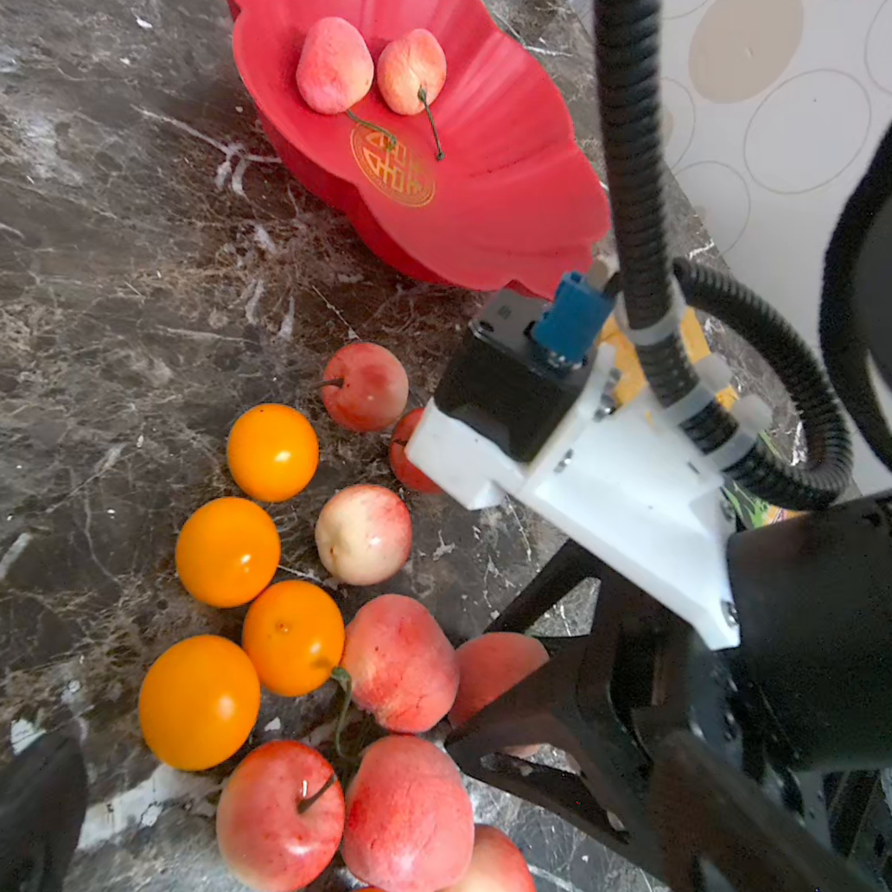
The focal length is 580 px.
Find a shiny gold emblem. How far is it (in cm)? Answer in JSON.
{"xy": [400, 172], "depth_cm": 34.9}
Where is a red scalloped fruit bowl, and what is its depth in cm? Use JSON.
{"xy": [487, 219], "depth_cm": 37.1}
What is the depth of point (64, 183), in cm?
23.0
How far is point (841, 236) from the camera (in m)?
0.11
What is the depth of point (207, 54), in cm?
30.3
